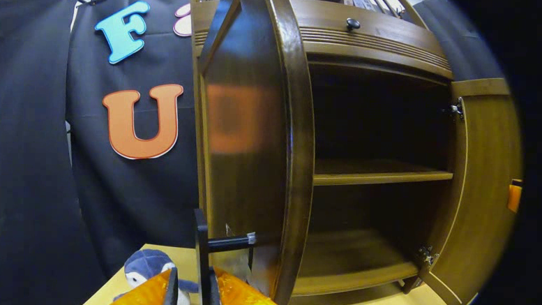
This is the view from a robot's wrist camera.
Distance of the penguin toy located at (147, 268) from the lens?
11.0 inches
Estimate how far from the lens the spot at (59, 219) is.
17.2 inches
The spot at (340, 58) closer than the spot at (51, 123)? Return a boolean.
True
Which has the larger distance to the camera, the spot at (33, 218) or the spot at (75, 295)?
The spot at (75, 295)
